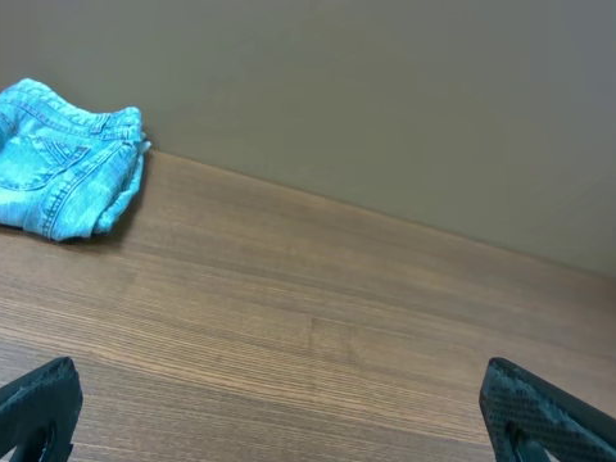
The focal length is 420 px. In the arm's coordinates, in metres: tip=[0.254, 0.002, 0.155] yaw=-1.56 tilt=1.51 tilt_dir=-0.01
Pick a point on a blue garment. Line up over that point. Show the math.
Blue garment: at (25, 162)
Spot straight below the gripper: below the picture
Gap right in the picture ~ -0.235 m
Gap up in the picture ~ 0.336 m
Picture right, in the arm's axes = (cos(yaw), sin(yaw)) = (cos(-1.56), sin(-1.56)) = (0.011, -1.000)
Picture up, in the arm's axes = (-sin(yaw), cos(yaw)) = (1.000, 0.011)
Move = gap right * picture right + gap up * picture up = -0.235 * (0.011, -1.000) + 0.336 * (1.000, 0.011) = (0.333, 0.239) m
New position = tip + move = (0.254, 0.002) + (0.333, 0.239) = (0.587, 0.241) m
Length of the move = sqrt(0.333**2 + 0.239**2) = 0.410 m
Lined up before the move (within 0.02 m)? 0.410 >= 0.02, so no
